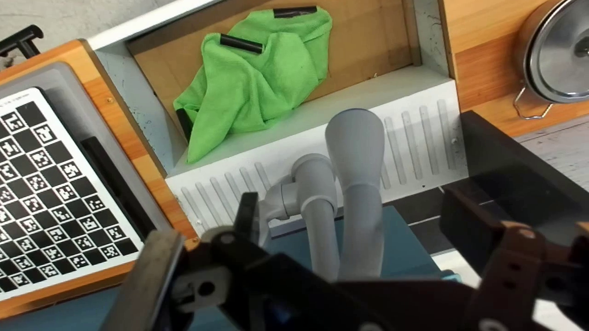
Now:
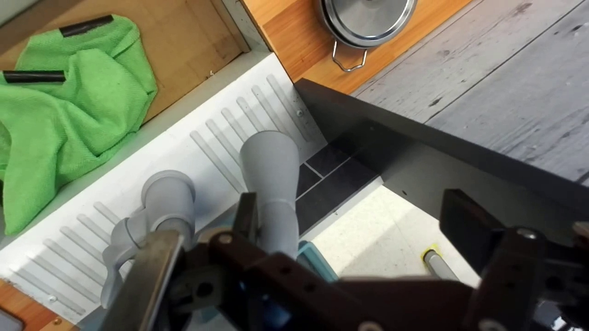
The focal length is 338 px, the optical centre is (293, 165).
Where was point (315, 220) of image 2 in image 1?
[444, 247]
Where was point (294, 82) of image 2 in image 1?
[462, 111]
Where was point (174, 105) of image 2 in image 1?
[333, 94]
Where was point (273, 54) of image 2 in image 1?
[453, 81]
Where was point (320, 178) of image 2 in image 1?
hidden
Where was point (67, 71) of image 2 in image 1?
[265, 45]
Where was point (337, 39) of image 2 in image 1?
[526, 86]
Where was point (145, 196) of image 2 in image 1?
[296, 171]
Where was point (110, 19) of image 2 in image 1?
[314, 10]
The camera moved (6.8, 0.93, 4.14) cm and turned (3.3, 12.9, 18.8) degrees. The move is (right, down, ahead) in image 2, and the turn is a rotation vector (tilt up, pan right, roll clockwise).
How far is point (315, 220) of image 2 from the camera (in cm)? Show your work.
In image 1: (444, 247)
Lens distortion: small
Without the rotation = (444, 247) rotated by (-3.3, -12.9, -18.8) degrees = (382, 222)
Parallax in x = 382 - 315 = 67 px
Pixels from centre = 382 - 293 = 89 px
Depth = (focal length * move right - pixels from centre * move ahead) / parallax = (338 * 6.8 - 89 * 4.14) / 67 = (2298.4 - 368.46) / 67 = 1929.94 / 67 = 28.8 cm
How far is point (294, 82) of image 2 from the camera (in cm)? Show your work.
In image 1: (462, 111)
Lens distortion: small
Without the rotation = (462, 111) rotated by (-3.3, -12.9, -18.8) degrees = (355, 98)
Parallax in x = 355 - 294 = 61 px
Pixels from centre = 355 - 293 = 62 px
Depth = (focal length * move right - pixels from centre * move ahead) / parallax = (338 * 6.8 - 62 * 4.14) / 61 = (2298.4 - 256.68) / 61 = 2041.72 / 61 = 33.5 cm
